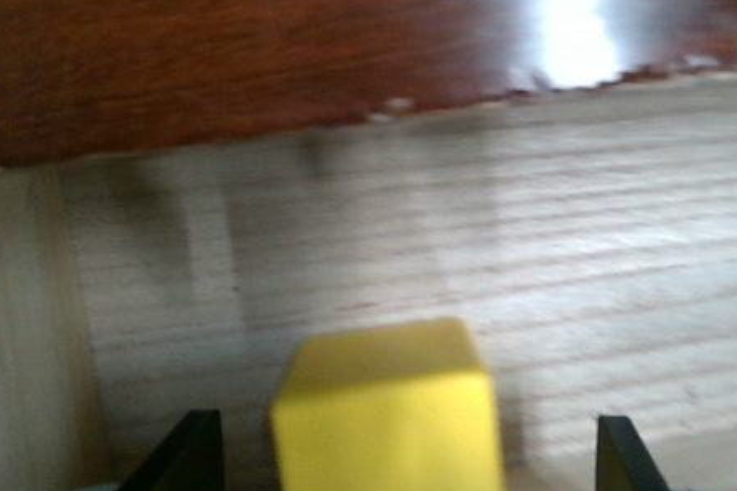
Operator: distance from fingertips to the yellow block?
Robot: around 2.2cm
